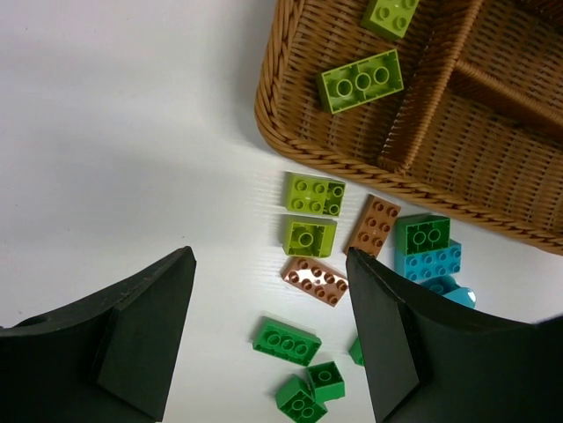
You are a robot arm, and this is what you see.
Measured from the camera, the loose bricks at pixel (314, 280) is 33.2 centimeters away.
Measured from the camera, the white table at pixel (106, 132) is 26.8 centimeters away.
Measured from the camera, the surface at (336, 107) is 27.5 centimeters away.
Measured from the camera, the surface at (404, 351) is 8.3 centimeters away.
